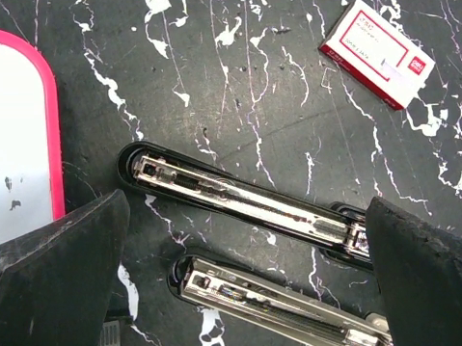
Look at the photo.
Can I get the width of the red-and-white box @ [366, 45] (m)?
0.041m, roughly.

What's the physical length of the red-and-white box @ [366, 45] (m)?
Around 0.070m long.

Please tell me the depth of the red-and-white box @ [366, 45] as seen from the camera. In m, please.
Depth: 0.267m.

